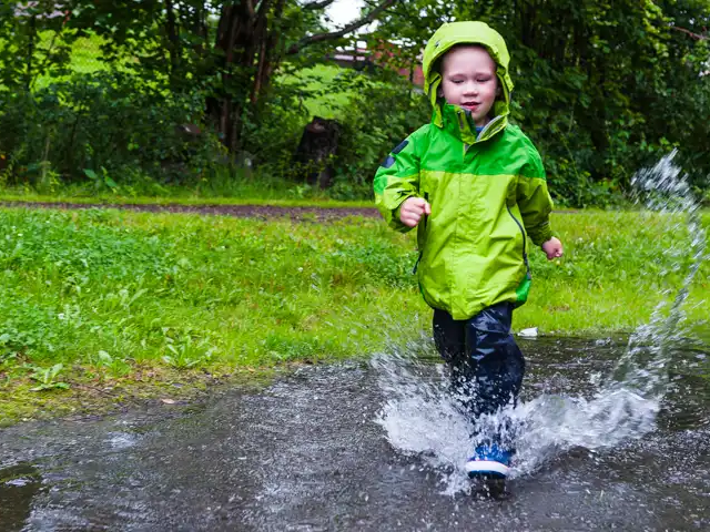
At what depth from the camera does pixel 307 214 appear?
10.9 metres

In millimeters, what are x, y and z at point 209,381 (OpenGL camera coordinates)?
(-769, -611, -4871)

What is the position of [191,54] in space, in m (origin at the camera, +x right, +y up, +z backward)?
(-2.50, 3.23, -14.11)

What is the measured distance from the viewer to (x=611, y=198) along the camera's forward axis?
15794 millimetres

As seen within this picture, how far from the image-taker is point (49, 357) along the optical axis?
482cm

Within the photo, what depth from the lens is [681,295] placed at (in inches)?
322

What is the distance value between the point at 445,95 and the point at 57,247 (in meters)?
4.14

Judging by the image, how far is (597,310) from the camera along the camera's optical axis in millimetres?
7333

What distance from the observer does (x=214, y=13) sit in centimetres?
1472

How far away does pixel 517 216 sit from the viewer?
358cm

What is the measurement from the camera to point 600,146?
17347 mm

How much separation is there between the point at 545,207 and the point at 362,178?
11.6m

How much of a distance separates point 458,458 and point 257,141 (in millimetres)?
12259

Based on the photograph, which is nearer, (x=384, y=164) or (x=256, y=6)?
(x=384, y=164)

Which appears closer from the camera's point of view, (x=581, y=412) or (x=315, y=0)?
(x=581, y=412)

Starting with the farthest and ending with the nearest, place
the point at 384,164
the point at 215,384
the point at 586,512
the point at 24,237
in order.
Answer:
the point at 24,237 > the point at 215,384 > the point at 384,164 > the point at 586,512

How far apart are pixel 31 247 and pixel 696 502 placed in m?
5.23

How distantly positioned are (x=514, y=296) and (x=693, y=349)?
9.81 feet

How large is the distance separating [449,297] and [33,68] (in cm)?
1180

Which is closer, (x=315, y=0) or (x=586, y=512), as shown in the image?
(x=586, y=512)

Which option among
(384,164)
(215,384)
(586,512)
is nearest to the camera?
(586,512)

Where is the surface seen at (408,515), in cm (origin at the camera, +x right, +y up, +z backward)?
(17, -79, -292)

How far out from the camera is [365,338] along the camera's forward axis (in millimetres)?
6121
